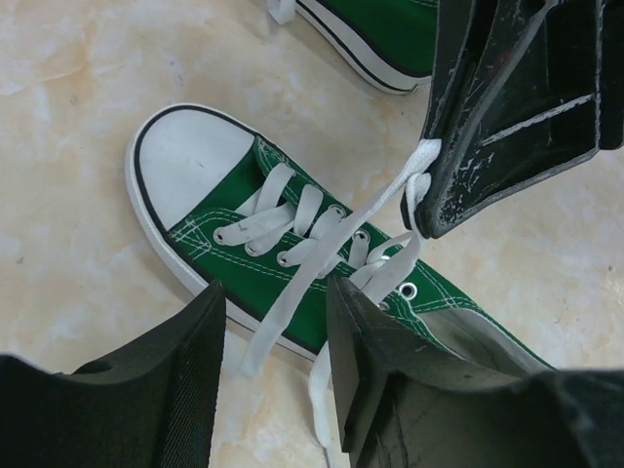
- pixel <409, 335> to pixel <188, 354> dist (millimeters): 50
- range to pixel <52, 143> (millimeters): 234
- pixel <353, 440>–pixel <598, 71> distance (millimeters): 153
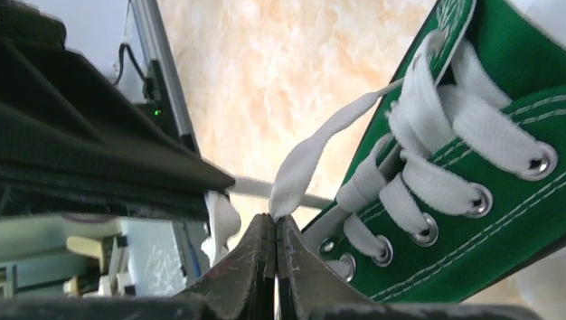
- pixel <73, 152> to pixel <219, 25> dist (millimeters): 305
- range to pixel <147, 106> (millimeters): 533
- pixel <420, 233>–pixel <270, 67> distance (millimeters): 207
